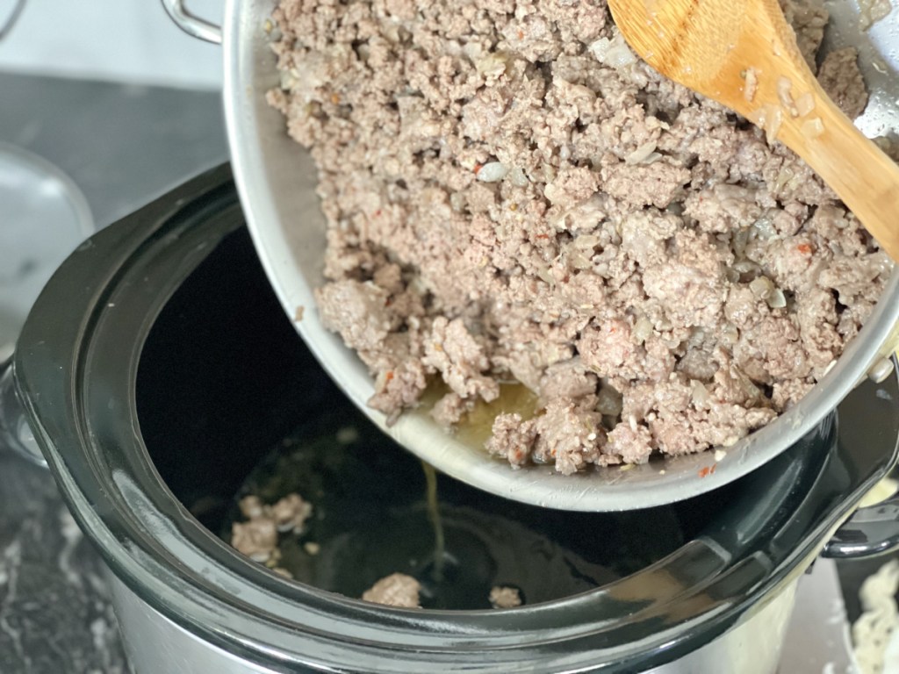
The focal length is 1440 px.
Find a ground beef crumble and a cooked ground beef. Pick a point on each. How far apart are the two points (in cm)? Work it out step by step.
Ground beef crumble: at (395, 591), depth ≈ 62.6 cm
Cooked ground beef: at (268, 526), depth ≈ 66.1 cm
Offset across the image ≈ 6.4 cm
Depth offset = 66.1 - 62.6 = 3.5 cm
Straight-line distance = sqrt(offset across the image^2 + depth offset^2) = sqrt(6.4^2 + 3.5^2) = 7.3 cm
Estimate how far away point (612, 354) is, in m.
0.556
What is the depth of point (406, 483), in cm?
68.1
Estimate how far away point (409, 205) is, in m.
0.607
